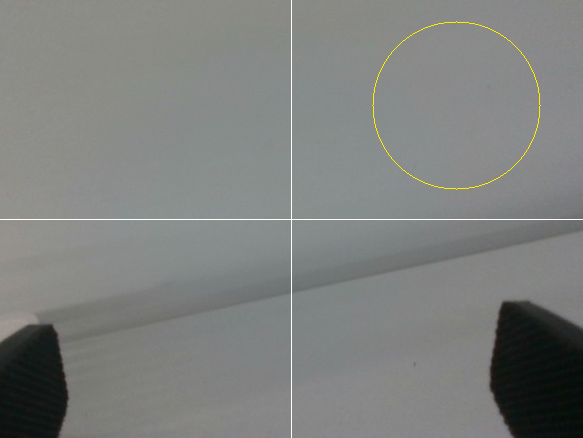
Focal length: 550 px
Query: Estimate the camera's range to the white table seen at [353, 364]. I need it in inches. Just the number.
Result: 23.2
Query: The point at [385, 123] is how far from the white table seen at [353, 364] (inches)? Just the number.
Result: 10.7
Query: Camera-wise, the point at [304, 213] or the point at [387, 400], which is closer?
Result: point at [387, 400]
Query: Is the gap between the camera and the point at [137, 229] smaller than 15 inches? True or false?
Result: False
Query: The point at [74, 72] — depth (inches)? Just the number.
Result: 20.1
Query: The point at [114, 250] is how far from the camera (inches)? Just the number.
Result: 24.7
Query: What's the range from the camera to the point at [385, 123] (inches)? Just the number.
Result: 25.1
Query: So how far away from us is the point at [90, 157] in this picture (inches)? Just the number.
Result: 21.8
